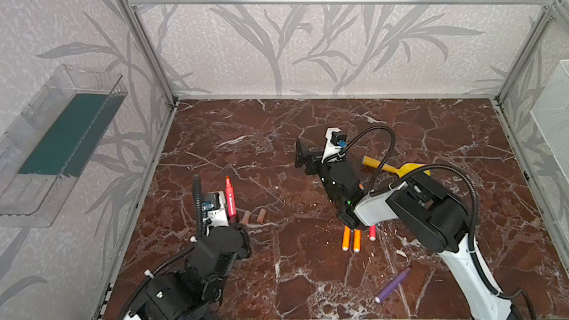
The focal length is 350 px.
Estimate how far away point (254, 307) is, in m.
0.80
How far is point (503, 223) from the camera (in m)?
0.94
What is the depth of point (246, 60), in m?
1.16
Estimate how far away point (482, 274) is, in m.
0.62
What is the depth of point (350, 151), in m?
1.10
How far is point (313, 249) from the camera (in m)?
0.89
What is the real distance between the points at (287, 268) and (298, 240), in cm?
7.8
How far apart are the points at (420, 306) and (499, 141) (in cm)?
60.2
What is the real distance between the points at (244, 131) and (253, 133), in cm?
3.1
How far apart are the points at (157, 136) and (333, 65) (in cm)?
65.0
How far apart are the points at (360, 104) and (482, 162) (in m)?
0.43
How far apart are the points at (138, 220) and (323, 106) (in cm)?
66.0
